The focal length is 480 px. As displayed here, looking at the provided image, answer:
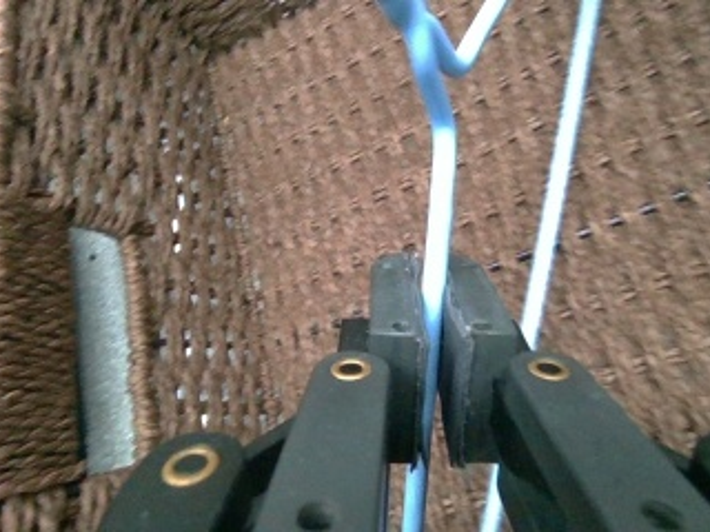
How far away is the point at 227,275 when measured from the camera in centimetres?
23.2

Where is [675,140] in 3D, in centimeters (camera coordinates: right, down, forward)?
(12.1, -4.7, 17.6)

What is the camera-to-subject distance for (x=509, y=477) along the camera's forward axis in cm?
7.3

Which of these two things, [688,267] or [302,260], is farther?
[302,260]

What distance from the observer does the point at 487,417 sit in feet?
0.258

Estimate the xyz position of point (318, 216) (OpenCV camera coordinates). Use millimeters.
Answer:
(-17, -24, 233)

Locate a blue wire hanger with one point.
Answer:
[440, 167]

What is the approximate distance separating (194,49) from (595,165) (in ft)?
0.704

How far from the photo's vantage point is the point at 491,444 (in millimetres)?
79

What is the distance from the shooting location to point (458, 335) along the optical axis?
80mm

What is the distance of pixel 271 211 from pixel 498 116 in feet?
0.384

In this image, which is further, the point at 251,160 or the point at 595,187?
the point at 251,160

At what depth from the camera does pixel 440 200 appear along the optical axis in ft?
0.298

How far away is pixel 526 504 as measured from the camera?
6.6 cm

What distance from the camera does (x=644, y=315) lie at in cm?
16.8

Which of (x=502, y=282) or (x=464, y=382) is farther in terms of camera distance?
(x=502, y=282)

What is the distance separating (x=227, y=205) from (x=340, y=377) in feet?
0.647

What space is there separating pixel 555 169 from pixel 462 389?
0.143 m
